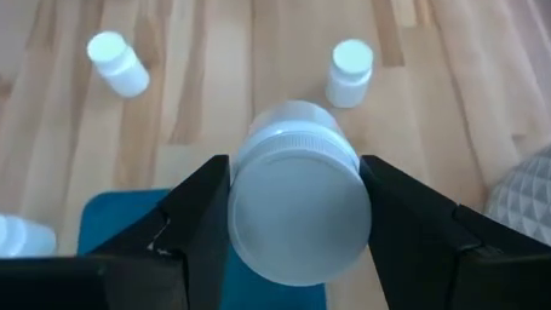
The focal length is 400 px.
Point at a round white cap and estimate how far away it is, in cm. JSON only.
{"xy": [298, 216], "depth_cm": 9.6}
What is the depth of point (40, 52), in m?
0.471
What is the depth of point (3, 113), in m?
0.438
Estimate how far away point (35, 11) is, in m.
0.501
